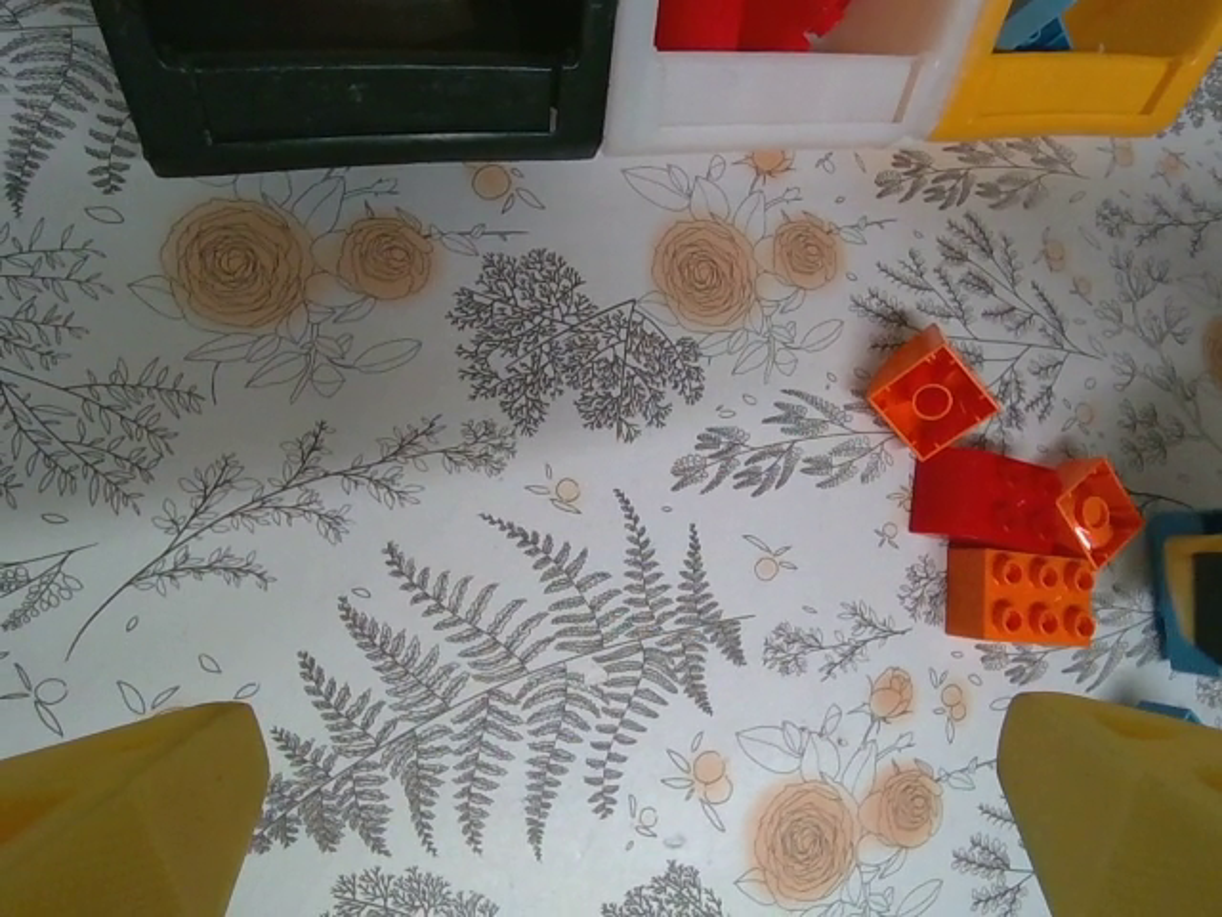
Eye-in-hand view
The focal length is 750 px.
Of the two upright gridlines in a rule-of-thirds overlay, which one, right or left, is more distant from the red lego brick at [927, 392]?
=> Left.
After exchanging the two side halves of this picture, would the right half contain the part of the white bin at [875, 85]?
=> No.
The white bin at [875, 85] would linger in the frame longest under a pan in which direction, right or left?
=> Right.
